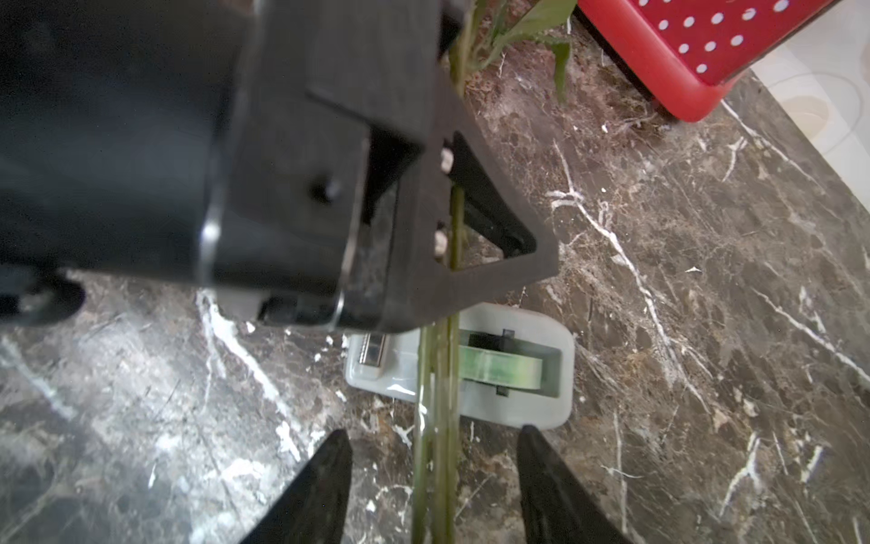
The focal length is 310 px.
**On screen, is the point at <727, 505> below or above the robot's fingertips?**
The point at <727, 505> appears below the robot's fingertips in the photo.

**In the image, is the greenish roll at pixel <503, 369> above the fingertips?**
Yes.

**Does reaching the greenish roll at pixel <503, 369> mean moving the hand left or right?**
Right, that's it.

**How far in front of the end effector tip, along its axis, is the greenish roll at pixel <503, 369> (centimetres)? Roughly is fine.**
Roughly 4 cm.

